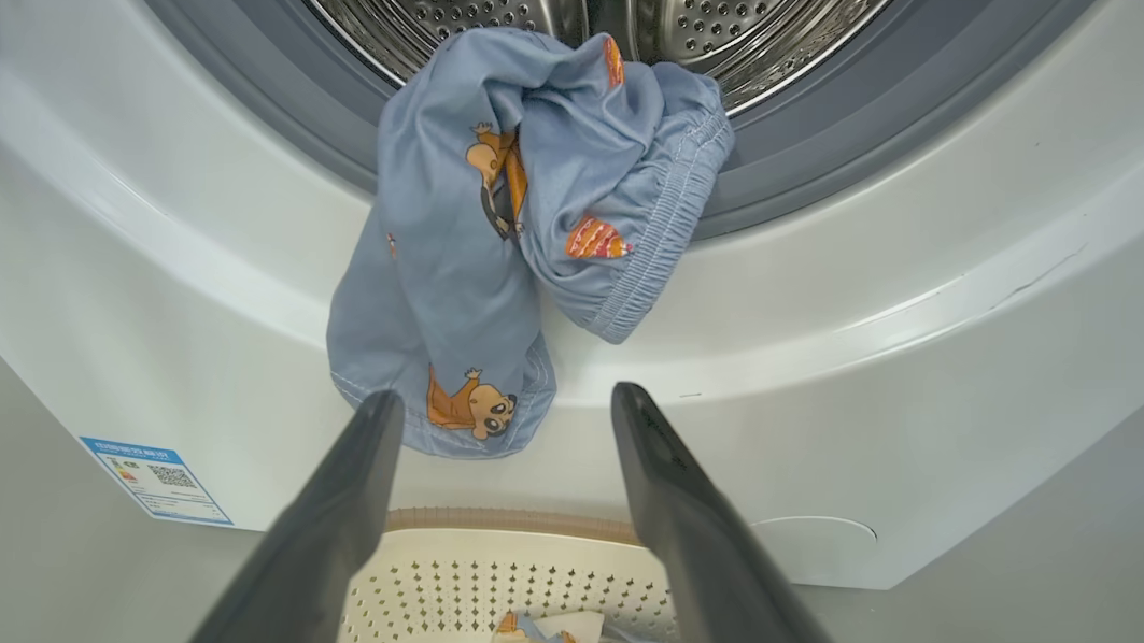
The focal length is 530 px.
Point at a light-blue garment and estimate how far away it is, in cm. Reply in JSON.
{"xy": [621, 124], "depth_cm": 18.3}
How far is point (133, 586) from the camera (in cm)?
38.8
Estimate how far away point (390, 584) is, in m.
0.331
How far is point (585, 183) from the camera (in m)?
0.173
